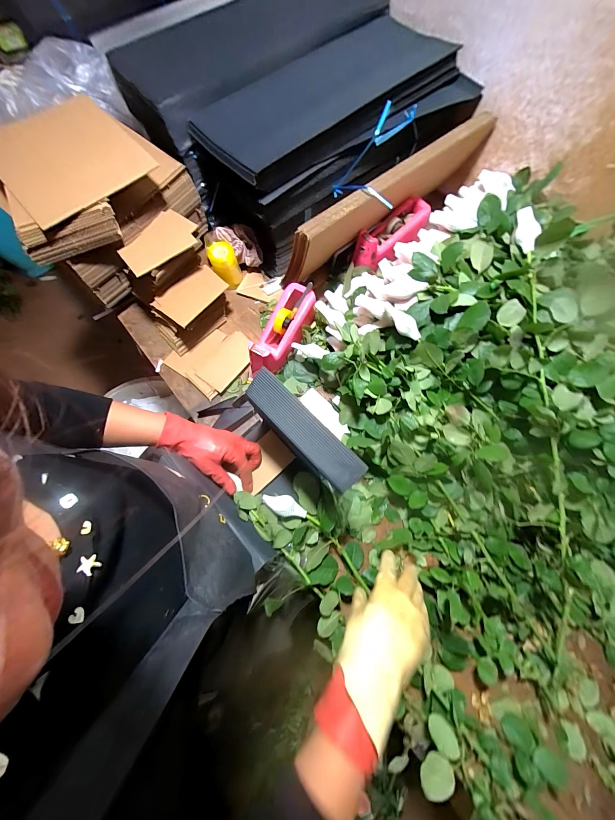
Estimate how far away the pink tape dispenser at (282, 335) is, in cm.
61.4
